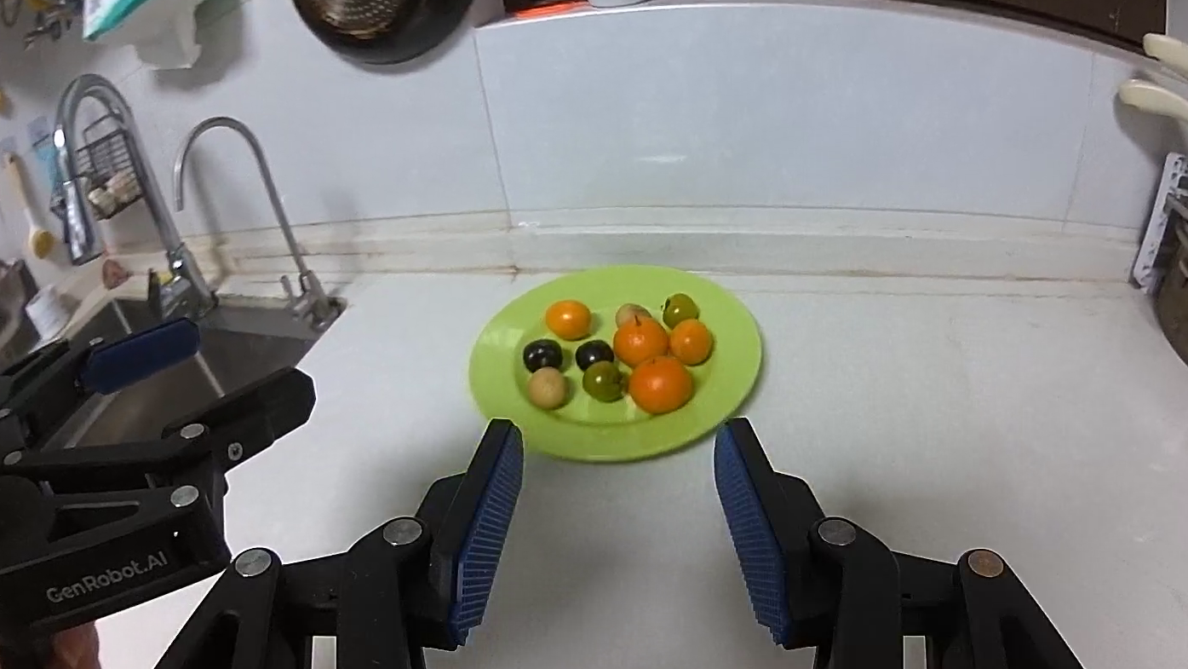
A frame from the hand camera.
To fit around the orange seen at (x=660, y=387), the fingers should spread 3.9 cm.
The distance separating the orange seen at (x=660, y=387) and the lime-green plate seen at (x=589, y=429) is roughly 5.3 cm.
